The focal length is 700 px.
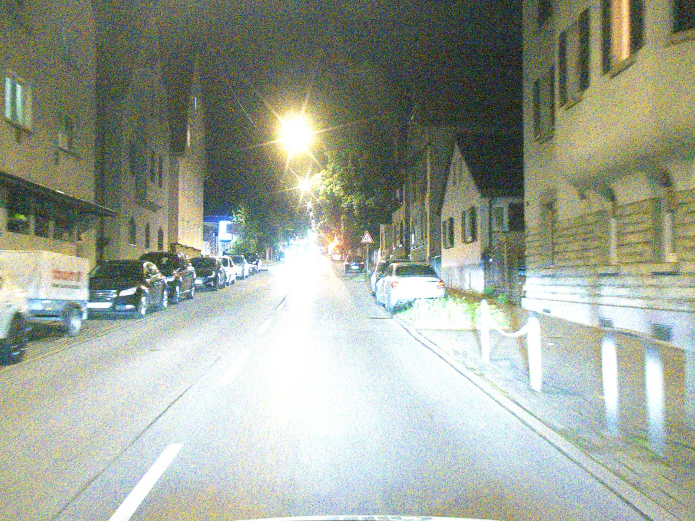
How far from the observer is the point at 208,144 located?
51.5 metres

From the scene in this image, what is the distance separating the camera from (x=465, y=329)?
50.7 ft

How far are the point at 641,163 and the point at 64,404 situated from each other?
10.7 m

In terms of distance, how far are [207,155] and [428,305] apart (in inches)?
1447

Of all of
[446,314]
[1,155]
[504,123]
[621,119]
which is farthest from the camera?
[504,123]

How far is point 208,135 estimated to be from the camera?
5144cm

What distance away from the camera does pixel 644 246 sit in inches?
537

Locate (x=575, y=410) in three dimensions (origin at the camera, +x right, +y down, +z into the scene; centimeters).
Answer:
(233, 146, 722)

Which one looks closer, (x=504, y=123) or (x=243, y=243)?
(x=504, y=123)

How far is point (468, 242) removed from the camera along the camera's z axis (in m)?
29.6

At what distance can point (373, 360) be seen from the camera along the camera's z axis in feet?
36.2

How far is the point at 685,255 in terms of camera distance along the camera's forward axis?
1212cm

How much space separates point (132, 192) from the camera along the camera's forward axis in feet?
104

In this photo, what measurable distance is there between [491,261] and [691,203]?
14.5 metres

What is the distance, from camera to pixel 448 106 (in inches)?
1562

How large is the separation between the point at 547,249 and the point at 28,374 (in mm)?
14267

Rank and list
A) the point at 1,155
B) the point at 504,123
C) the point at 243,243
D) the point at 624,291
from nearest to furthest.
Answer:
the point at 624,291, the point at 1,155, the point at 504,123, the point at 243,243

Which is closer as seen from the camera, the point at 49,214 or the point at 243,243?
the point at 49,214

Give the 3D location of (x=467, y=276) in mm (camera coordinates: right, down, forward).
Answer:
(5058, 635, 29584)

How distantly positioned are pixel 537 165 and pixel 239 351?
38.9ft

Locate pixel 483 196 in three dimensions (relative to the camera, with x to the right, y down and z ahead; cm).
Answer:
(525, -235, 2715)

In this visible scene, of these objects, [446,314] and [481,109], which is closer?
[446,314]

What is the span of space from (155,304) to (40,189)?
14.5ft
